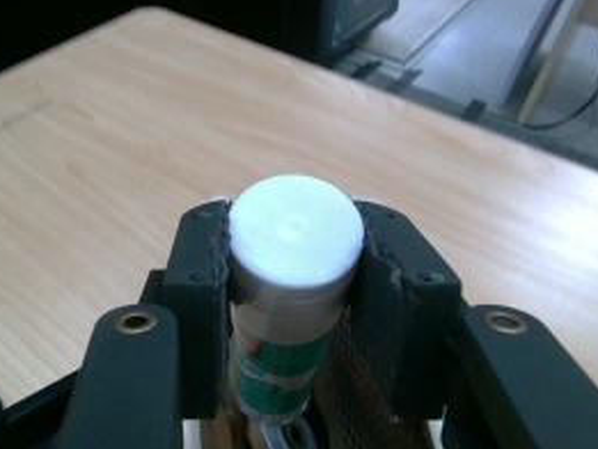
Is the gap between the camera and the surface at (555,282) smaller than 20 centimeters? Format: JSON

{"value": false}

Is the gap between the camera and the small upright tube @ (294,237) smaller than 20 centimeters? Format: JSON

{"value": true}

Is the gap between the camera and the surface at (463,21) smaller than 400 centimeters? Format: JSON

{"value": true}

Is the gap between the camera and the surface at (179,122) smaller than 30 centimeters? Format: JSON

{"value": false}

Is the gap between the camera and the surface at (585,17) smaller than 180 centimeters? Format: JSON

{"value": true}

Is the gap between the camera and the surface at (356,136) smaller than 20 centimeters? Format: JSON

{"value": false}

